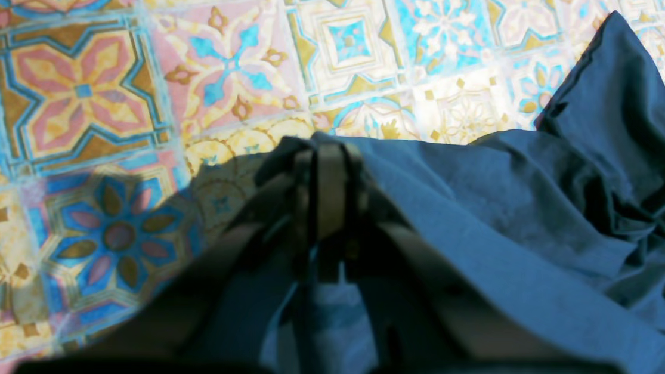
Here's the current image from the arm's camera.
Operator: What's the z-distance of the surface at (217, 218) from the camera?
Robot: 0.211 meters
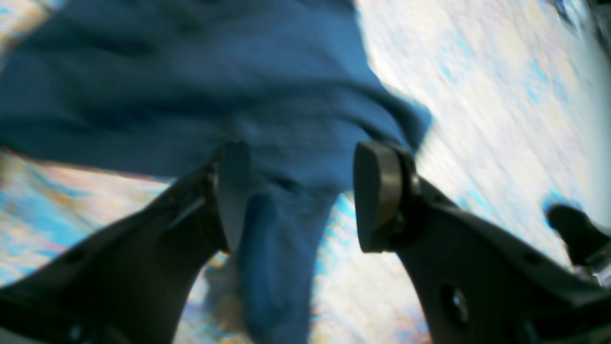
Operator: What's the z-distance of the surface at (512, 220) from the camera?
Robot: 0.432 meters
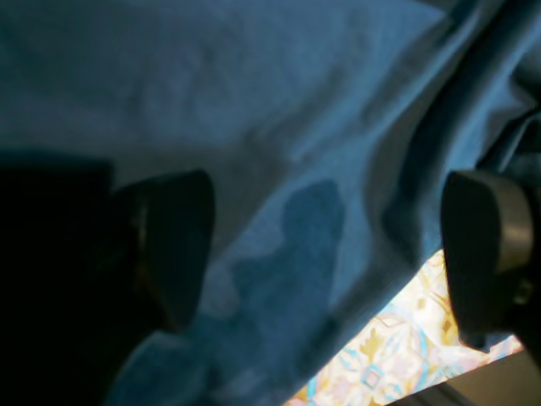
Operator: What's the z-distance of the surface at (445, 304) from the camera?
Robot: 0.226 meters
